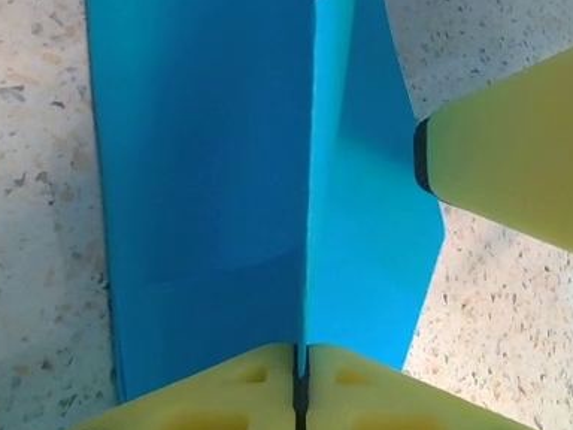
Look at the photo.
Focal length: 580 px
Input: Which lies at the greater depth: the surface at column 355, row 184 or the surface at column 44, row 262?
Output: the surface at column 355, row 184
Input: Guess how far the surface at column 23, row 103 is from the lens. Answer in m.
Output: 0.103 m
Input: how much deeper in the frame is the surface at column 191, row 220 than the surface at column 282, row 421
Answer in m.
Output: 0.054 m
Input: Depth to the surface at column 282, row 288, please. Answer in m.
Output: 0.131 m
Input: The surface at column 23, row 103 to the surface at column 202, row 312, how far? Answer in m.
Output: 0.053 m
